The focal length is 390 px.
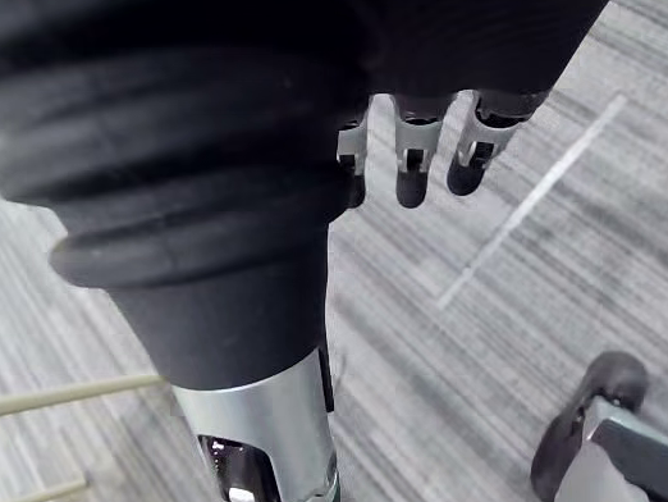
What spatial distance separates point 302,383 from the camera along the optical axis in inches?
2.97

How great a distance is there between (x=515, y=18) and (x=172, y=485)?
84.5 centimetres

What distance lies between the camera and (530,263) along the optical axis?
47.9 centimetres

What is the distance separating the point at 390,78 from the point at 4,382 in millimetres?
1333

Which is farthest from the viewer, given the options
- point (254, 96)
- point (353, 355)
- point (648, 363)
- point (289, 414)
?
point (353, 355)

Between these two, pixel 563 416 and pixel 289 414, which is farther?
pixel 563 416

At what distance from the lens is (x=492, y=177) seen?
0.52 m

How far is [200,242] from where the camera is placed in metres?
0.06

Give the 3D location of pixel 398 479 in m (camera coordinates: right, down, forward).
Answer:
(0.089, 0.315, 0.505)

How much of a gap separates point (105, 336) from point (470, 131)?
2.954 ft

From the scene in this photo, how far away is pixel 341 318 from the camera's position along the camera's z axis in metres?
0.58

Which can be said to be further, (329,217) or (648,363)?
(648,363)

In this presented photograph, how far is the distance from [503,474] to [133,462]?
68.6 cm

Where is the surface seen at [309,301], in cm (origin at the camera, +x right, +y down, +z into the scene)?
(-0.5, 0.9, 7.1)

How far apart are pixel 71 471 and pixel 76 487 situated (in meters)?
0.07

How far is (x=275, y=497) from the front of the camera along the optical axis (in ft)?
0.25

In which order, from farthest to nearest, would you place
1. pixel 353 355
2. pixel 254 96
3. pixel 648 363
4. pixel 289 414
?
pixel 353 355 → pixel 648 363 → pixel 289 414 → pixel 254 96

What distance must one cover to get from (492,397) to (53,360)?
967 millimetres

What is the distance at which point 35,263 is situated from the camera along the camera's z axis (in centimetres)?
98.9

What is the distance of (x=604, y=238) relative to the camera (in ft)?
1.47

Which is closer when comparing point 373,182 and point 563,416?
point 563,416

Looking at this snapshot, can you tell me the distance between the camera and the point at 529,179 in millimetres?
496

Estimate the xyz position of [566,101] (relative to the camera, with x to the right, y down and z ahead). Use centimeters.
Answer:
(28.7, -18.3, 49.1)
